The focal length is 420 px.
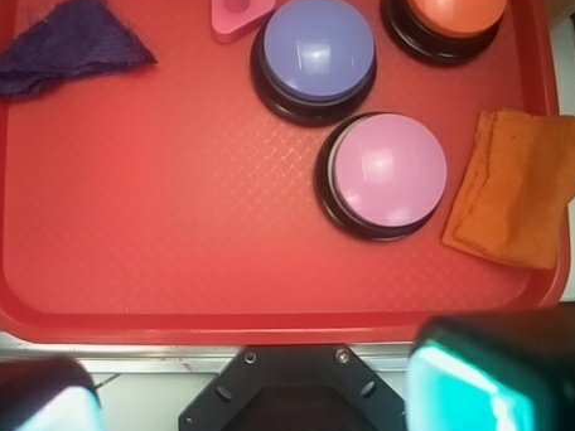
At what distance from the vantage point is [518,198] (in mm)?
285

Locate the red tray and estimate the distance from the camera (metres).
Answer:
(155, 252), 0.278 metres

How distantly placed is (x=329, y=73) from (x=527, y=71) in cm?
15.5

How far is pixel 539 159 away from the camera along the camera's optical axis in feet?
0.916

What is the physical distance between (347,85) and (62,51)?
0.194m

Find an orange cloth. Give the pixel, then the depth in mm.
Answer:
[523, 187], 284 mm

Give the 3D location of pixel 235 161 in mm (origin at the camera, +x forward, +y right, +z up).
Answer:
(289, -36, 37)

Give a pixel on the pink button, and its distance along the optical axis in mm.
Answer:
[387,172], 261 mm

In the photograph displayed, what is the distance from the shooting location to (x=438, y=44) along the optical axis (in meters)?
0.286

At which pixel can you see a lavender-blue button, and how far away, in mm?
(318, 48), 266 mm

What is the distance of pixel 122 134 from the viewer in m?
0.284

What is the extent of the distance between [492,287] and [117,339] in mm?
258

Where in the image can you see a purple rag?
(61, 44)

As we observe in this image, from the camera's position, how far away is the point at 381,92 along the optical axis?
0.300m

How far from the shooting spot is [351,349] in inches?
10.58

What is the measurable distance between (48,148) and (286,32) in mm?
180

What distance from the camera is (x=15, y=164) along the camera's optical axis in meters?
0.273

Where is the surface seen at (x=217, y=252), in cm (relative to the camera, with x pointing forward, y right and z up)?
(28.2, -4.8, -2.5)

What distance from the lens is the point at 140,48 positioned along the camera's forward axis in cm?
28.2
